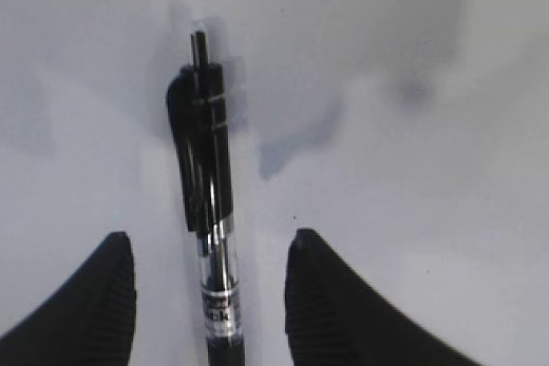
Q: Is the pen near (209, 220) inside 0.05 metres of the manipulator's finger tips?
Options: No | Yes
A: Yes
